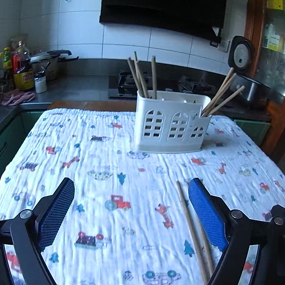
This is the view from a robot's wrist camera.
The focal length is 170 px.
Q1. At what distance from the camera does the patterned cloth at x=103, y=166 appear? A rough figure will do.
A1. 363 millimetres

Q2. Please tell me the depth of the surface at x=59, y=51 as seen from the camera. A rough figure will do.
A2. 794 millimetres

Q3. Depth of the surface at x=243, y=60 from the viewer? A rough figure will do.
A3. 1032 millimetres

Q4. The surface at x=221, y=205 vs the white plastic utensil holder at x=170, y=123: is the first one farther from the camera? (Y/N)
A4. N

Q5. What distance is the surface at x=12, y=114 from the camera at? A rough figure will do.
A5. 557 millimetres

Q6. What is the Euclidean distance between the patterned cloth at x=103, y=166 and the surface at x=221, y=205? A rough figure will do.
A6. 312 millimetres

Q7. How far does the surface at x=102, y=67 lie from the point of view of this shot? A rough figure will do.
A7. 1054 millimetres

